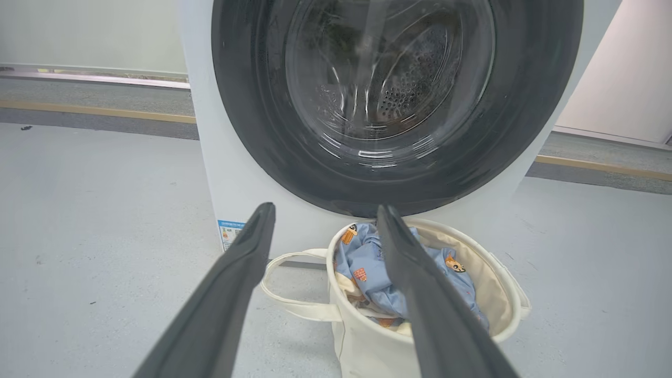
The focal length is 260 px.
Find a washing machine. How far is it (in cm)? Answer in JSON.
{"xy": [376, 101], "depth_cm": 46.2}
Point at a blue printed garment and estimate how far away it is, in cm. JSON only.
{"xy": [358, 259], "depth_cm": 42.9}
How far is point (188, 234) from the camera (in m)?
0.747
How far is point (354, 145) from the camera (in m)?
0.496
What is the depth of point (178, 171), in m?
1.020
